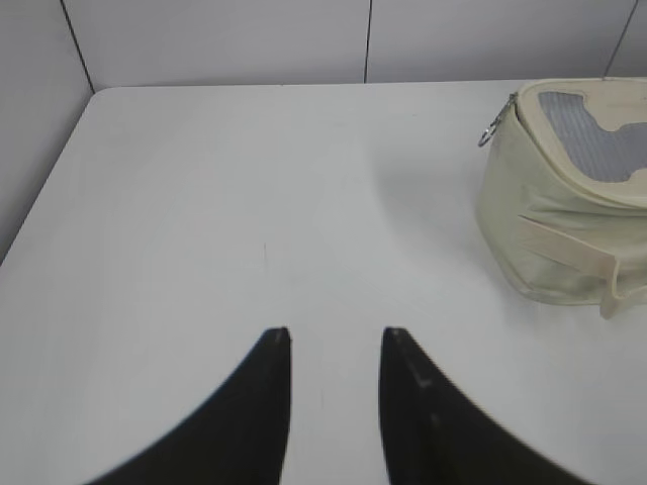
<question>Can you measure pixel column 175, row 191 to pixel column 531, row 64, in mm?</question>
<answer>490 mm.</answer>
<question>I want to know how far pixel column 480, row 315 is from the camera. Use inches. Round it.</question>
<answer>15 in.</answer>
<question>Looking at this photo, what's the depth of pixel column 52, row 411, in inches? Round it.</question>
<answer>13 in.</answer>
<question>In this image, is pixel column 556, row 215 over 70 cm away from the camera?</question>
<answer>Nope.</answer>
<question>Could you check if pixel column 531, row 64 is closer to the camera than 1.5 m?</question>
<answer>Yep.</answer>
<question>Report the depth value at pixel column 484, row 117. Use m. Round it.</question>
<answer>0.58 m.</answer>
